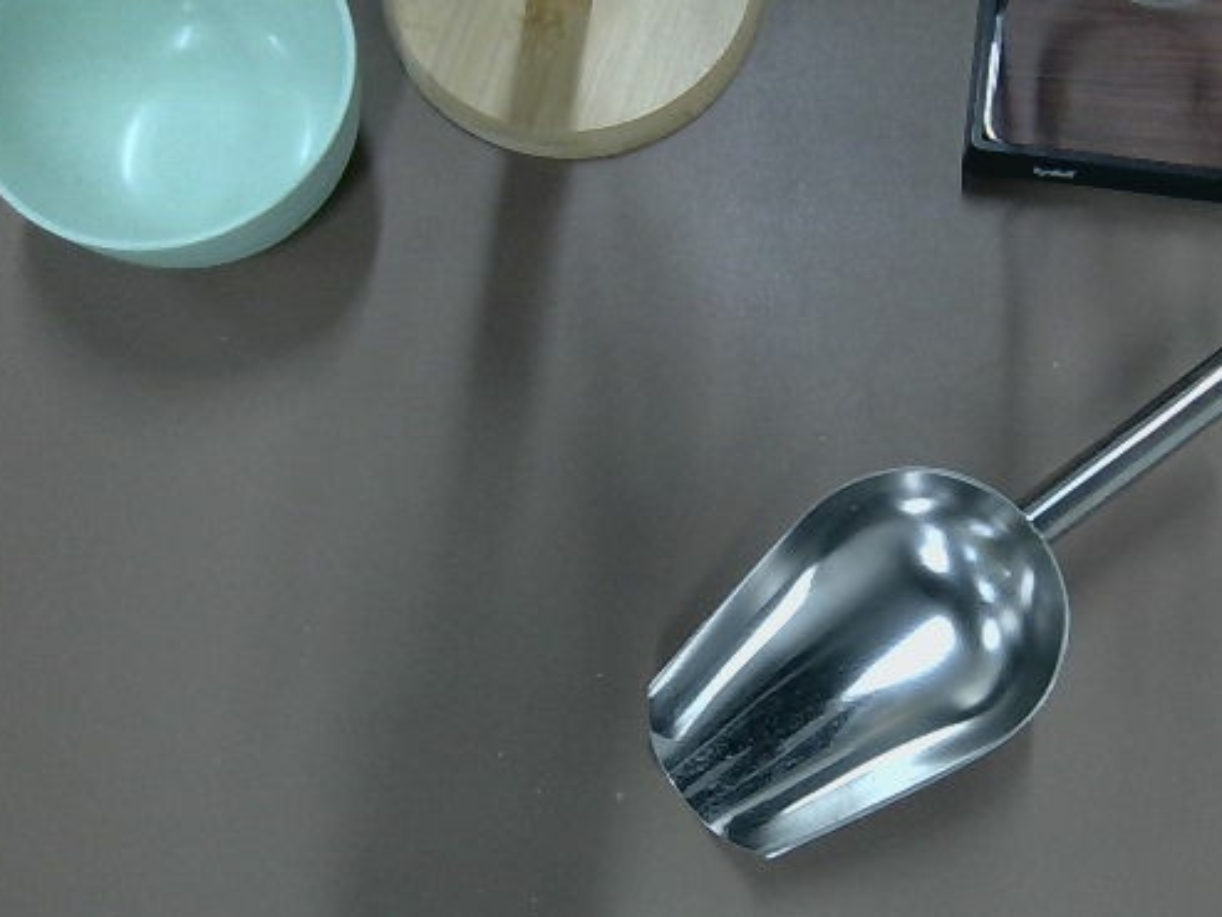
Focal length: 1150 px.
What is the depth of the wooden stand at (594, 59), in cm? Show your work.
Actual size ~ 12.9 cm
Opposite edges: (405, 59), (742, 59)
Apparent size = 742 - 405 = 337 px
Depth = focal length * actual size / apparent size = 1150 * 12.9 / 337 = 44.0 cm
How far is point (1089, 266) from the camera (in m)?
0.43
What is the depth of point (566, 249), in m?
0.44
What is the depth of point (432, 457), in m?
0.42
